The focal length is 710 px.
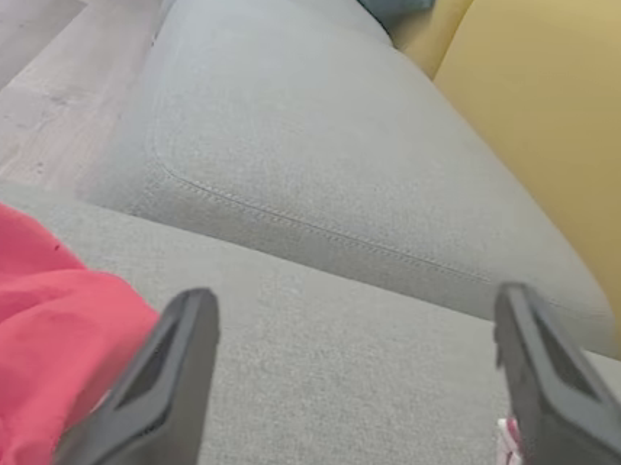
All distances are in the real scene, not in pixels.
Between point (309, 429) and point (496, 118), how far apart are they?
3.560 feet

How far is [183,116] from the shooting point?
725mm

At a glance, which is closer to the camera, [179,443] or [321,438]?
[179,443]

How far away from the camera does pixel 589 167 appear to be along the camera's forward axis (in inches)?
38.44

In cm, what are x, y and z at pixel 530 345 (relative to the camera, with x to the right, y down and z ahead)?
(2.8, 1.4, 8.8)

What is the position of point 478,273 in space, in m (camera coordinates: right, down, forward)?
(0.166, 0.040, 0.694)

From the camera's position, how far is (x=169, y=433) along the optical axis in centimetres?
8.2

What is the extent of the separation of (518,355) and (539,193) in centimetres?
104.3

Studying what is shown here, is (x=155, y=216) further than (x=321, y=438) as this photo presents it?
Yes

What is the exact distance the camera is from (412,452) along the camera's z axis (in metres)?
0.330

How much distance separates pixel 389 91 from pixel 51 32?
3.844 feet

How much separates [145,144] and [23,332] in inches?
17.44

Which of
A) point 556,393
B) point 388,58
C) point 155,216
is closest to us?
point 556,393

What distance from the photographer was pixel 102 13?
2270mm

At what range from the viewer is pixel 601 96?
1.007m

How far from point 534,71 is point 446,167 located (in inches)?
18.40

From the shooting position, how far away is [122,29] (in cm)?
220.6

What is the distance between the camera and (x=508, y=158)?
1207mm

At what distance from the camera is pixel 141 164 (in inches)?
25.73

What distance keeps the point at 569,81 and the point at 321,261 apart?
656 mm

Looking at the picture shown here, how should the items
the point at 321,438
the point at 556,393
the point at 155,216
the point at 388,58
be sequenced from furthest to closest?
the point at 388,58, the point at 155,216, the point at 321,438, the point at 556,393

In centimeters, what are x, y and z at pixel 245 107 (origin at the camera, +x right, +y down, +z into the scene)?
(-6.8, -13.3, 76.6)
